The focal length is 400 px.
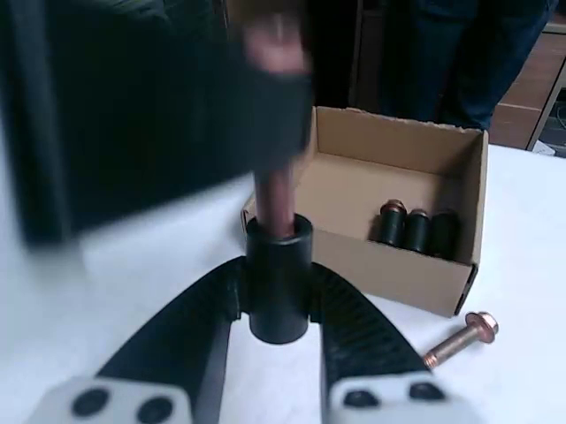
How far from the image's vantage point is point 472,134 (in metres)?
0.331

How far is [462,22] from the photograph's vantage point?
810 millimetres

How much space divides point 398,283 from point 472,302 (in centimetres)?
5.6

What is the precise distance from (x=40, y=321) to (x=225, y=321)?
0.758 feet

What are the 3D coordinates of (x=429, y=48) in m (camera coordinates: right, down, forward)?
(0.293, -0.349, 0.851)

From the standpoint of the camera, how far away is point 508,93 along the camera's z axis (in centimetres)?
106.8

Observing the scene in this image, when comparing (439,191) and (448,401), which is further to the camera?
(439,191)

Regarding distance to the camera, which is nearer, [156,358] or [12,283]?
[156,358]

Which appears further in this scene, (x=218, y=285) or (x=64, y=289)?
(x=64, y=289)

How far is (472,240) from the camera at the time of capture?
0.805 ft

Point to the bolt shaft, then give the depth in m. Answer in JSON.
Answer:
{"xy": [275, 200], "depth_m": 0.110}

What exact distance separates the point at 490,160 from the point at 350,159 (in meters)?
0.134

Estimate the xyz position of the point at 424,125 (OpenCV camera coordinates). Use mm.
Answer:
(114, -75, 345)

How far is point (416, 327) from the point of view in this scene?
260 millimetres

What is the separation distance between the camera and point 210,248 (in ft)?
1.039

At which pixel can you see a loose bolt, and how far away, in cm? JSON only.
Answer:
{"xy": [461, 339], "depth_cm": 24.2}

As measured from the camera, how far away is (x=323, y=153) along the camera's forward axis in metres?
0.401

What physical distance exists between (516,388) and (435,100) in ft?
2.754

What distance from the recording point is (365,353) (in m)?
0.088
